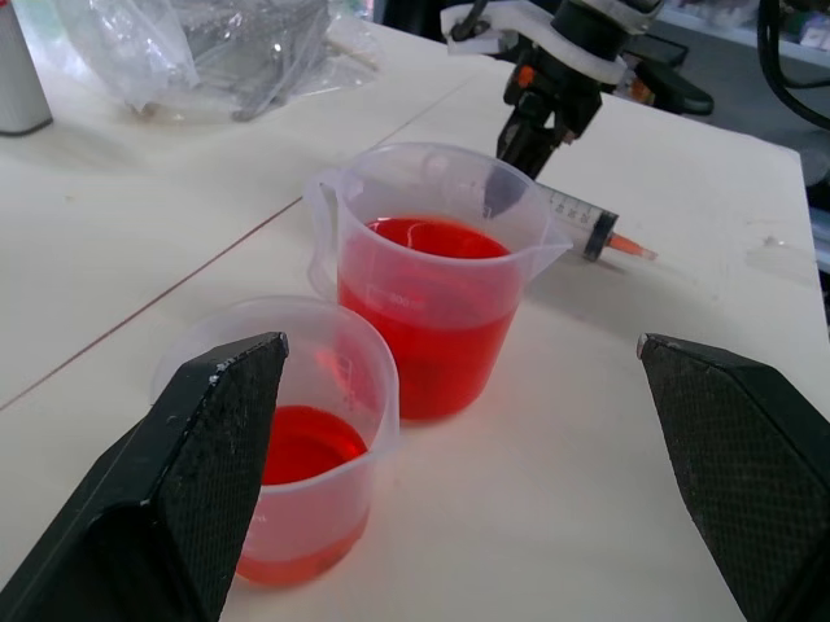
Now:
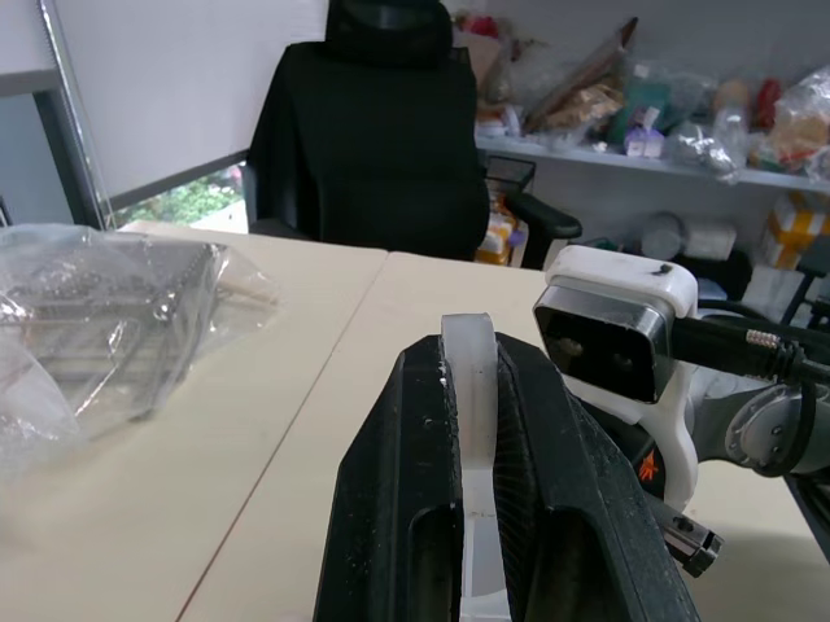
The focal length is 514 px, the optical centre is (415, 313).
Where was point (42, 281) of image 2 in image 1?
out of view
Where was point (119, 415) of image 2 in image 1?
[226, 106]
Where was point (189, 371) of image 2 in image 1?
[289, 100]
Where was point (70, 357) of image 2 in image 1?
[194, 38]
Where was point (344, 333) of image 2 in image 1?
[431, 105]
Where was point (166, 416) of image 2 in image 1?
[263, 126]
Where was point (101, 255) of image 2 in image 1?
out of view
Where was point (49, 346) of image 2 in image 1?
[179, 23]
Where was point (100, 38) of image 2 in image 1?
out of view
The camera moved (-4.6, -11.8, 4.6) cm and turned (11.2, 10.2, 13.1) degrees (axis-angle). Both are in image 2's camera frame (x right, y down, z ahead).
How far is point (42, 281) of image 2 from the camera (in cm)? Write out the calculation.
Same point in image 1: out of view, so can't triangulate
Depth by eye ~ 35.1 cm
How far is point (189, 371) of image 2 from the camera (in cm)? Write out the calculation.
Same point in image 1: (289, 100)
Lens distortion: small
Without the rotation = (289, 100) rotated by (-11.2, -10.2, -13.1) degrees = (162, 244)
Parallax in y = 244 - 371 = -127 px
Pixels from centre = 244 - 313 = -69 px
Depth = (focal length * move down - pixels from centre * move ahead) / parallax = (514 * (-11.8) - (-69) * 4.6) / (-127) = (-6065.2 - (-317.4)) / (-127) = -5747.8 / (-127) = 45.3 cm
